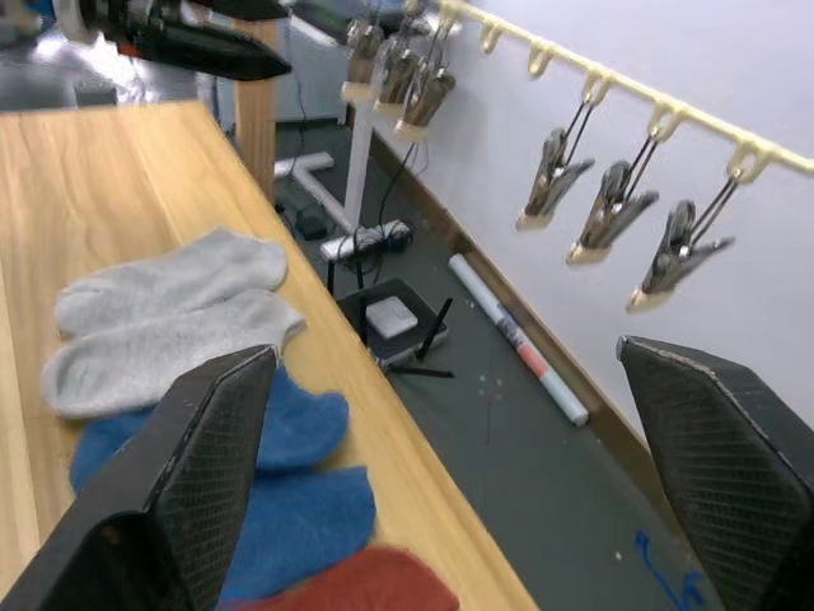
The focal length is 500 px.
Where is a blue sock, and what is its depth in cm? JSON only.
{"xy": [309, 521], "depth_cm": 29.6}
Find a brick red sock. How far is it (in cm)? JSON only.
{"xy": [379, 578], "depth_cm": 28.0}
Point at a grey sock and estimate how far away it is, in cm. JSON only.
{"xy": [117, 369], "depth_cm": 34.1}
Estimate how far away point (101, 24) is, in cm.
25.9
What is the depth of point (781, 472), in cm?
6.1
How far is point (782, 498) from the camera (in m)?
0.06
